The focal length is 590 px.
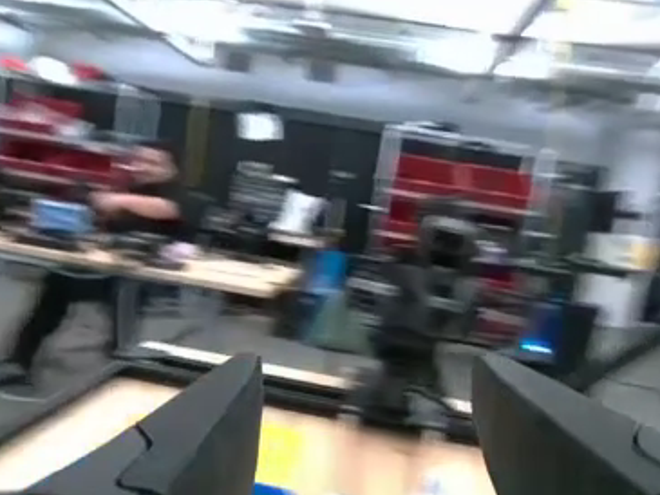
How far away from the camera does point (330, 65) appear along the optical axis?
14.727ft

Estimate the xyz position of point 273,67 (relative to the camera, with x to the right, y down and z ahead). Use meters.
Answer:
(-0.430, -1.359, 4.515)

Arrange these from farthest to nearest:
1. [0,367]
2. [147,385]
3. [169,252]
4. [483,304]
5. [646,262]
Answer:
1. [646,262]
2. [0,367]
3. [169,252]
4. [147,385]
5. [483,304]

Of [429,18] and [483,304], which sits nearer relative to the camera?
[483,304]

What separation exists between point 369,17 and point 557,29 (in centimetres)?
130.8

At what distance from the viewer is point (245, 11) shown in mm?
4433

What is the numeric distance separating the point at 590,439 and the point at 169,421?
0.174 feet

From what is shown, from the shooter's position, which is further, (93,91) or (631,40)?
(93,91)

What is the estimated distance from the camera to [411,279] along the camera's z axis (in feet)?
1.938

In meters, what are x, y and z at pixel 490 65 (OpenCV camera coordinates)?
(1.175, -1.327, 4.392)

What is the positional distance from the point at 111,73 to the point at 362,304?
461.4 cm

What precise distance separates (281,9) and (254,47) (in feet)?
1.154

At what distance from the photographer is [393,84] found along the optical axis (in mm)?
4444

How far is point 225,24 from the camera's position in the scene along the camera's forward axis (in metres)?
4.480

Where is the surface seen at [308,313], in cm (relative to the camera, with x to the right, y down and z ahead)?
(-13.1, 39.2, 344.1)

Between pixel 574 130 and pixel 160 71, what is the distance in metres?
3.143

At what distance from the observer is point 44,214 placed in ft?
7.808

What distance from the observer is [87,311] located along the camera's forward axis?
293.1 cm

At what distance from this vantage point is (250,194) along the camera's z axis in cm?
428.9

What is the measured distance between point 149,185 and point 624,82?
350.7 cm

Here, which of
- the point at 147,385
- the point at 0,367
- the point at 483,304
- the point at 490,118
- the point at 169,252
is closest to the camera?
the point at 483,304

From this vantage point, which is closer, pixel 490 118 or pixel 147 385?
pixel 147 385

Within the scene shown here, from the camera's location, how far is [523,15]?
13.547 ft
